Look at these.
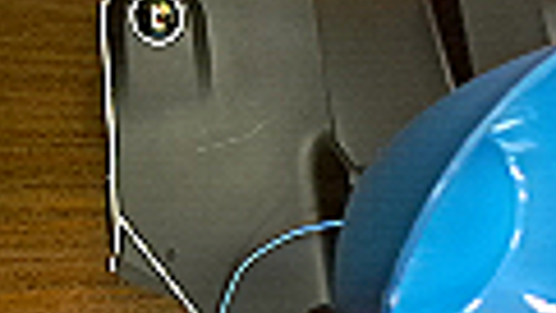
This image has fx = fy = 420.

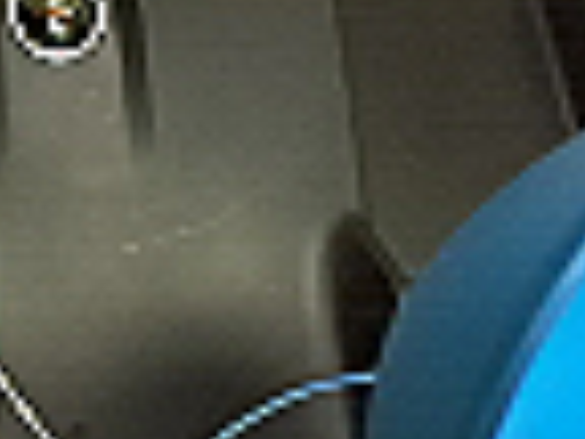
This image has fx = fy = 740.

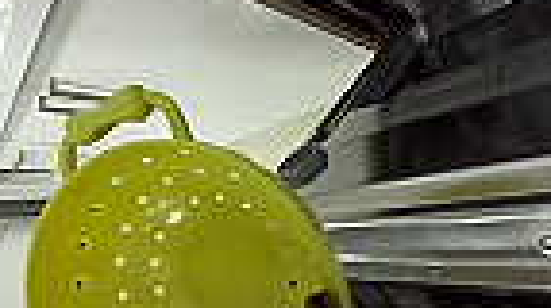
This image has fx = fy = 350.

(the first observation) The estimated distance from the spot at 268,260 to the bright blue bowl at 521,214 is 27.3 cm.
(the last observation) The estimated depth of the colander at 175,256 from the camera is 18.5 cm.
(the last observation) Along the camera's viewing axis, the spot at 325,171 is 31.1 cm out.
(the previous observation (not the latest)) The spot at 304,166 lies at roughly 45.3 cm from the camera.
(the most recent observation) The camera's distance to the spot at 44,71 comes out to 68.9 cm.
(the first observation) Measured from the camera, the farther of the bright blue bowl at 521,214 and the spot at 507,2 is the spot at 507,2.
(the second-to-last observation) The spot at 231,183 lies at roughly 43.9 cm from the camera.
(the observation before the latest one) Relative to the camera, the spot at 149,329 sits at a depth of 40.9 cm.
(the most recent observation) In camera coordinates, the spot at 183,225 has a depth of 18.6 cm.
